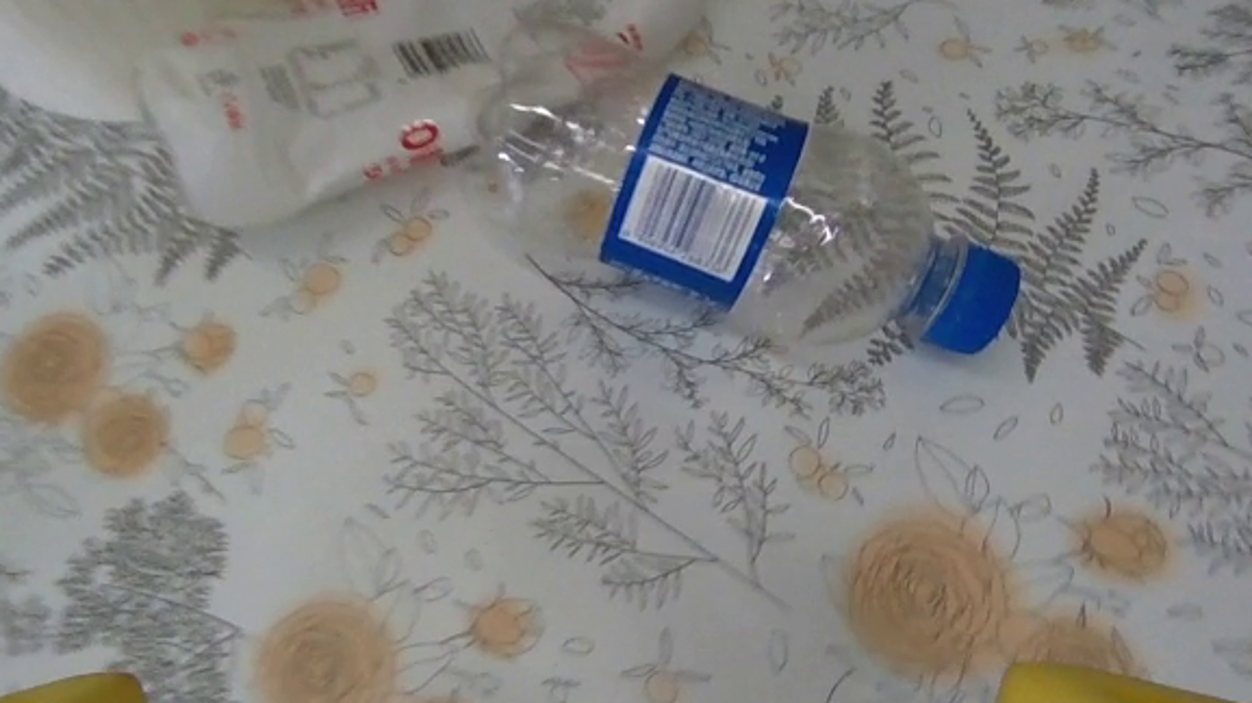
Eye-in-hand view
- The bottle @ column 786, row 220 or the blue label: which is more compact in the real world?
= blue label
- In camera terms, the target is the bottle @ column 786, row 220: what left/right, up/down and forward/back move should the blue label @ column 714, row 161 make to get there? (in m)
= 0.019 to the right; 0.015 down; 0.002 forward
